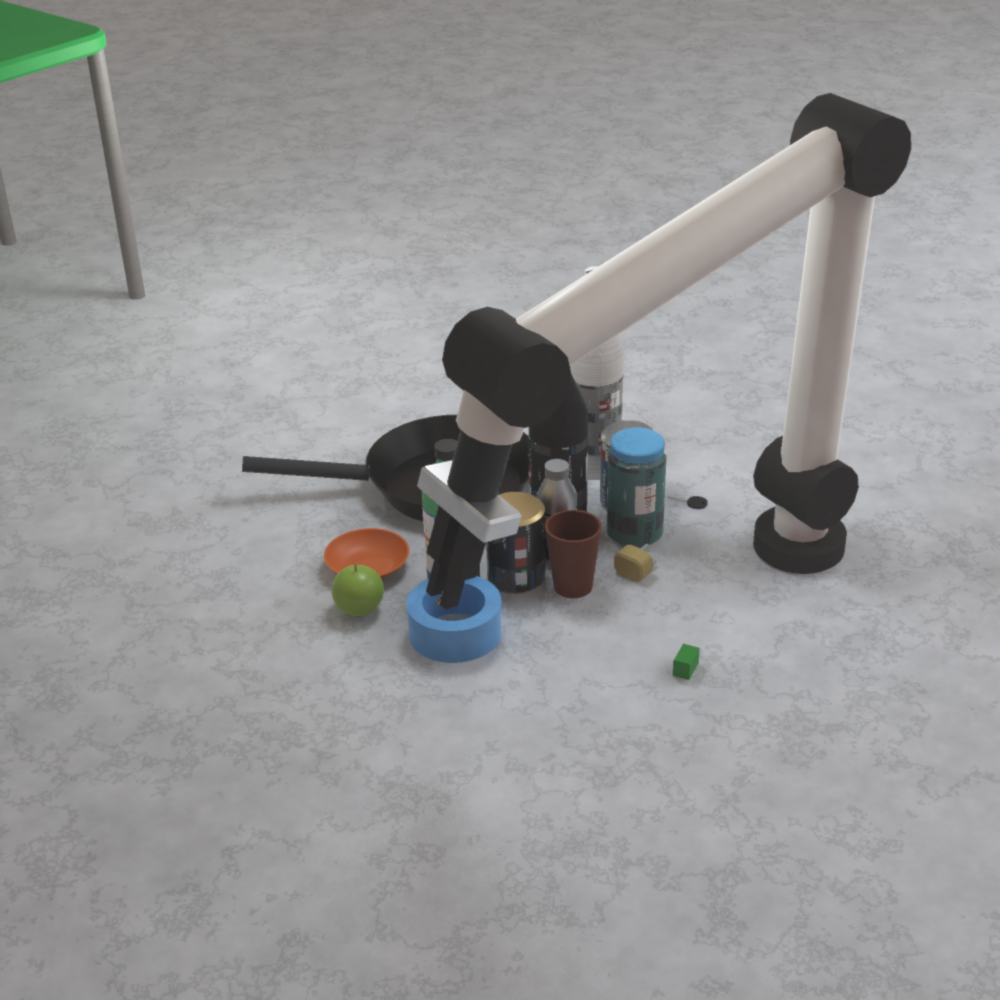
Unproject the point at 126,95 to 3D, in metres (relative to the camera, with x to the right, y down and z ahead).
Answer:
(-0.878, -0.950, 3.534)

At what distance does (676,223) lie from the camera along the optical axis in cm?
155.2

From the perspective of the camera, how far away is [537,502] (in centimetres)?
186.1

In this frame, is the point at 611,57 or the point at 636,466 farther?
the point at 611,57

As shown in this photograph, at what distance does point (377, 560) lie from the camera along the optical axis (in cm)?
194.8

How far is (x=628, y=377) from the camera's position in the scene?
234.5 cm

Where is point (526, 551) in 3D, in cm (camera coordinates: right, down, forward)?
(3.3, 6.3, 185.0)

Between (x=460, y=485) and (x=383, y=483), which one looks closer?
(x=460, y=485)

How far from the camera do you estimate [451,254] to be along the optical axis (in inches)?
108.04

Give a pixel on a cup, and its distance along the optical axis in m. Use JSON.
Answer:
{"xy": [573, 551], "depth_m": 1.827}

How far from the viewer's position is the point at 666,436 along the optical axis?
219.5 centimetres

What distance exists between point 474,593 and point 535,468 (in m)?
0.196

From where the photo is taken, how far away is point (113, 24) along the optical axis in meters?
4.026

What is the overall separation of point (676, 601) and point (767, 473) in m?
0.199

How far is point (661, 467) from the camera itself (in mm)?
1906

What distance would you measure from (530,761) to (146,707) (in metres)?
0.450

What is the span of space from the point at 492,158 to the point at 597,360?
1265 millimetres
